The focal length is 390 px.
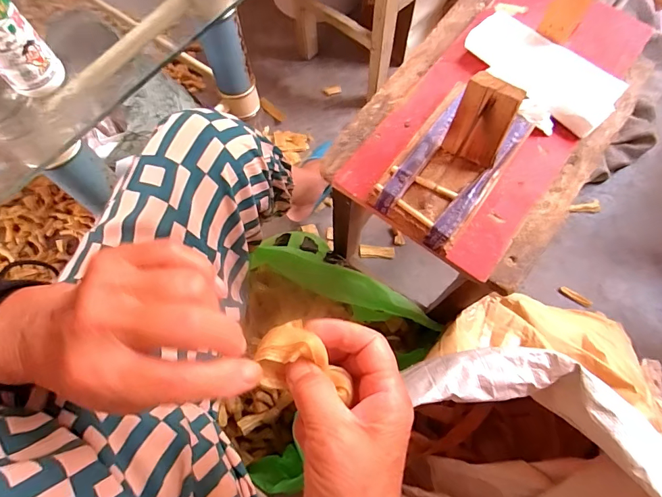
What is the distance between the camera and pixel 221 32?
2.137ft

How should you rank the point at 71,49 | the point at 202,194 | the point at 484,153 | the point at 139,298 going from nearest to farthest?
1. the point at 139,298
2. the point at 484,153
3. the point at 202,194
4. the point at 71,49

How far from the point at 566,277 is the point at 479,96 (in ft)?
2.00

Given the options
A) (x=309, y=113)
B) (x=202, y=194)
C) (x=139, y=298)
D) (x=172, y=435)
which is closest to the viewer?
(x=139, y=298)

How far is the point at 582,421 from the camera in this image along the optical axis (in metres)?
0.35

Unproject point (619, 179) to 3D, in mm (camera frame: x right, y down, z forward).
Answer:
(636, -152, 866)

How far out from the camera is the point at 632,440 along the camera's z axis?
0.34 meters

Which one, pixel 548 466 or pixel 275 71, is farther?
pixel 275 71

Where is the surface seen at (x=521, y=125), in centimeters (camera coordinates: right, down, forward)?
(18.2, -11.7, 37.6)

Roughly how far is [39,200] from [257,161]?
675mm

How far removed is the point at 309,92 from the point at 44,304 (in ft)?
2.77

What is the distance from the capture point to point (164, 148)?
0.38m

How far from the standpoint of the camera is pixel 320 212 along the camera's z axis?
85.0cm

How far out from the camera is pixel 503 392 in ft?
1.22

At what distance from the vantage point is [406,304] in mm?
560

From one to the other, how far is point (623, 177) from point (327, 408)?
957 millimetres

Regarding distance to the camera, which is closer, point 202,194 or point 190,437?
point 190,437

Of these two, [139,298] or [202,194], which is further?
[202,194]

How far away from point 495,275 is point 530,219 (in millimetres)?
71

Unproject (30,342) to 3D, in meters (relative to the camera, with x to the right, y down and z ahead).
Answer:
(-0.167, 0.052, 0.219)

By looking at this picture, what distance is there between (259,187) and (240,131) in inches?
2.52

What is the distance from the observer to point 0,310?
226 millimetres

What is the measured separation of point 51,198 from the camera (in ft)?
2.78
